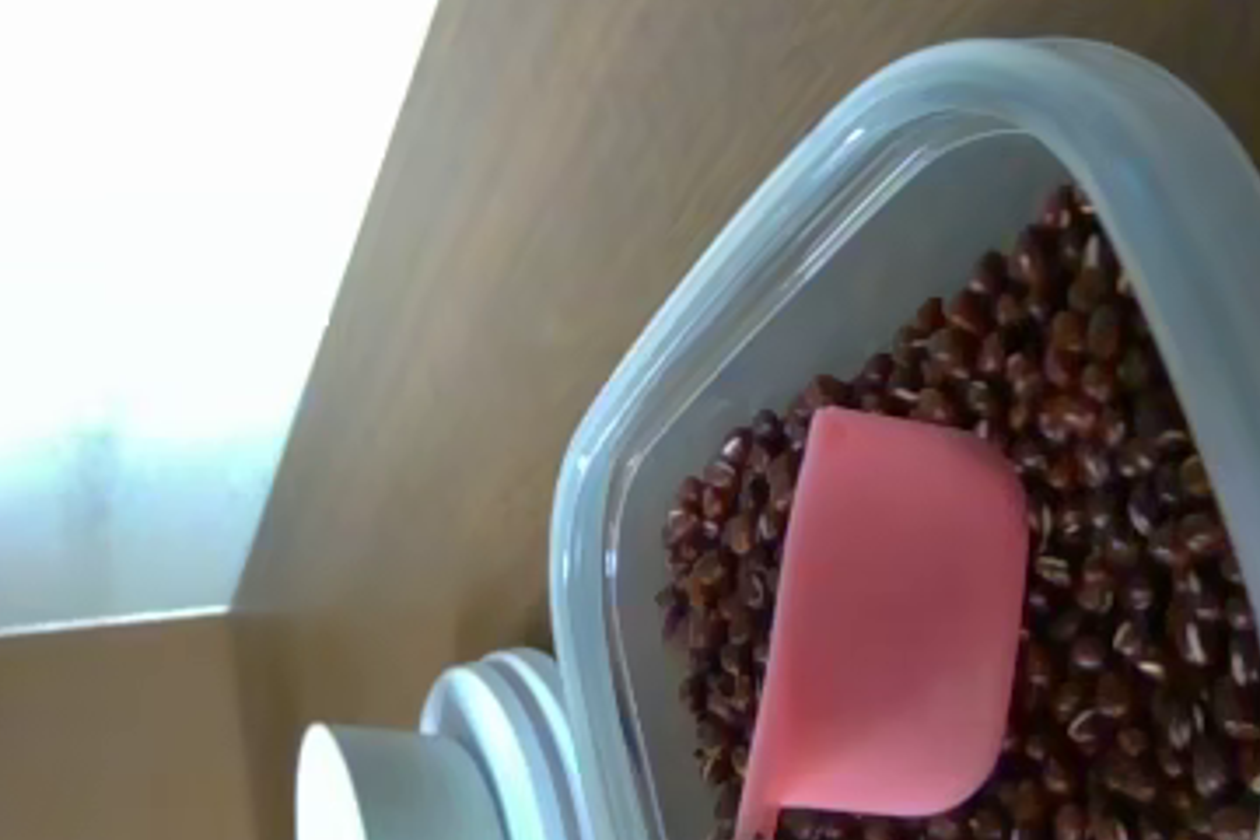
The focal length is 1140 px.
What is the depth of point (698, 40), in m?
0.32
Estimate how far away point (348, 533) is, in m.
0.71
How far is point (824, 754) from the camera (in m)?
0.11
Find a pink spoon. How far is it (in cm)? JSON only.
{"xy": [904, 537], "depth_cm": 11.4}
